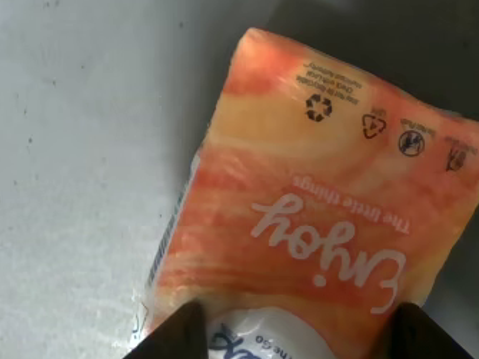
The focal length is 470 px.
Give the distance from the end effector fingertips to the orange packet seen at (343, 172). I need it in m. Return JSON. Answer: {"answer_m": 0.037}
